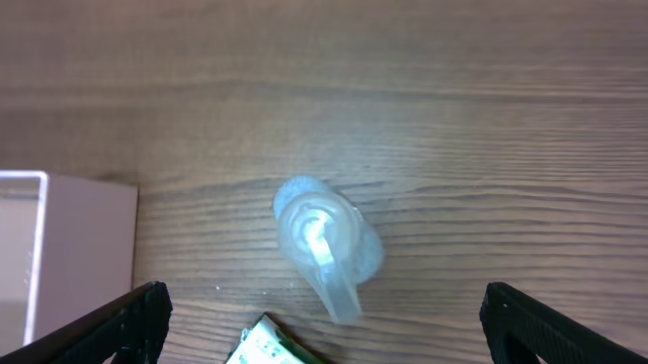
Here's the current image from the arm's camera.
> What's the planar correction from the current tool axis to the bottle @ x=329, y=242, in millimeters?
4mm right, then 37mm down
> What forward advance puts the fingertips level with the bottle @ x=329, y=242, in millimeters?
roughly 82mm
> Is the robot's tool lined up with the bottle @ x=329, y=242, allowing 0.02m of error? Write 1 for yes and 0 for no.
0
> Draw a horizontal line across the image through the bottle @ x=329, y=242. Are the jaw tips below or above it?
below
